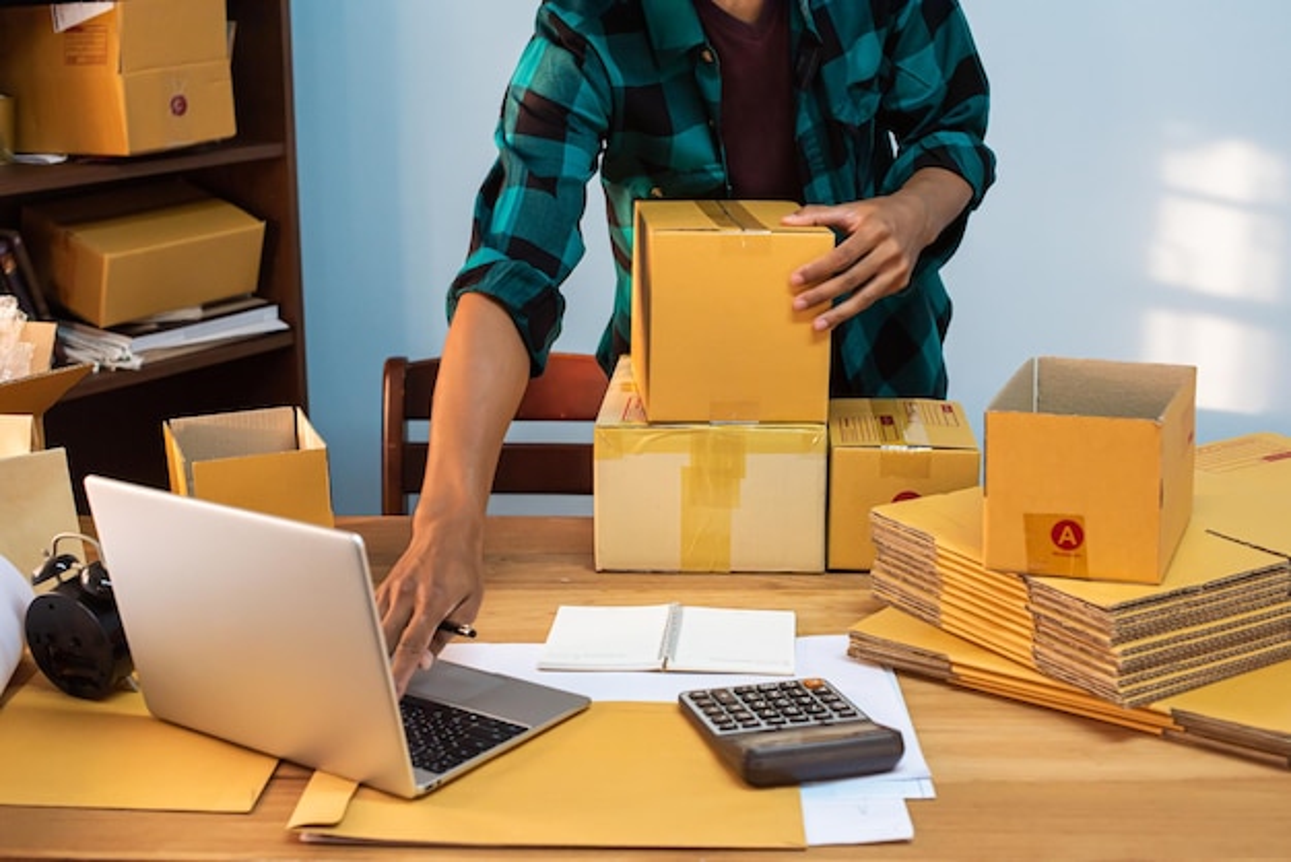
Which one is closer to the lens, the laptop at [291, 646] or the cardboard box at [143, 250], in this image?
Should be the laptop.
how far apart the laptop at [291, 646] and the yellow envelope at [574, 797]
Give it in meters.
I'd say 0.216m.
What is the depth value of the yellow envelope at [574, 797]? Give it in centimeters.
The depth is 172.6cm.
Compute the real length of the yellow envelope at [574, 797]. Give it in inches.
Probably 13.4in.
